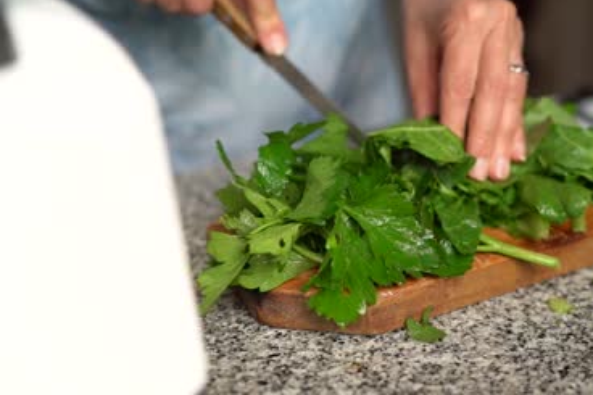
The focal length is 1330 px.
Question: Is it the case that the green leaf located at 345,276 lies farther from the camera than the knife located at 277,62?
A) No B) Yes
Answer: A

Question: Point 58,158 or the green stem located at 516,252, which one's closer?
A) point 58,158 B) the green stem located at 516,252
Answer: A

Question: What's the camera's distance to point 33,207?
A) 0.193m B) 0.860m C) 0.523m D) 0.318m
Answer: C

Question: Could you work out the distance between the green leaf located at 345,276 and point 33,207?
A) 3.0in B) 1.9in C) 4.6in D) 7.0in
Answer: D

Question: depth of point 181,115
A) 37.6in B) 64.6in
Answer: A

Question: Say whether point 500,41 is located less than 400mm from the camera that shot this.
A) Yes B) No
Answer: B

